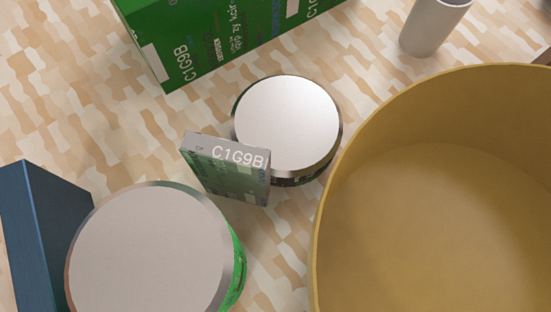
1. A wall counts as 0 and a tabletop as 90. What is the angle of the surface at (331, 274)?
90°
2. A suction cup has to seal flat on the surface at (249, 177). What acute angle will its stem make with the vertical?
90°
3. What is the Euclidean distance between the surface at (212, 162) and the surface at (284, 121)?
8 centimetres
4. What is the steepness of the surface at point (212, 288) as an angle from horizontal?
0°
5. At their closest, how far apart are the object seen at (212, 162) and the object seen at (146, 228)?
2 centimetres
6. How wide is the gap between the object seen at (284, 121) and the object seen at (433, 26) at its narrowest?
10 centimetres
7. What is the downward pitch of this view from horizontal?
70°
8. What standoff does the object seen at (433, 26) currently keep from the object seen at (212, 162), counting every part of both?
18 centimetres
